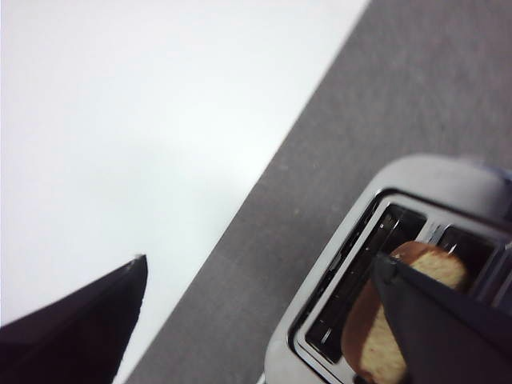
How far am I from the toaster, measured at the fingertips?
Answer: 0.219 m
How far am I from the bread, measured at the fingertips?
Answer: 0.154 m
